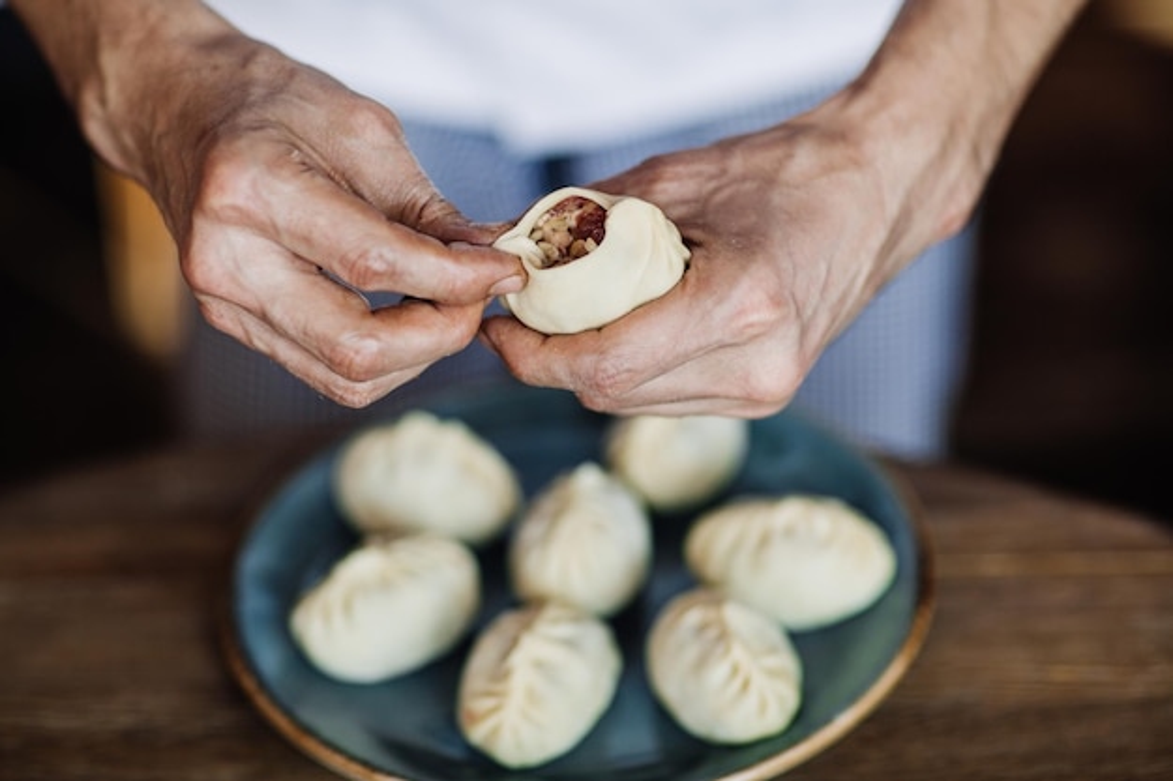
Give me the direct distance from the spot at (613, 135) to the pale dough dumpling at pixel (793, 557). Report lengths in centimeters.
It comes to 23.5 centimeters.

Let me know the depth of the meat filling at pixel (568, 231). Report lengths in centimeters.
I'd say 57.6 centimeters.

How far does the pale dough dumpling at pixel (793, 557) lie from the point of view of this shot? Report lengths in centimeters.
I'd estimate 65.6 centimeters.

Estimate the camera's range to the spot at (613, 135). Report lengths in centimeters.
About 81.2 centimeters.

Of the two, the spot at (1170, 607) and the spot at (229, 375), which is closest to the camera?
It looks like the spot at (1170, 607) is nearer.

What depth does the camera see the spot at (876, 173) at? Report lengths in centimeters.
Roughly 62.7 centimeters from the viewpoint.

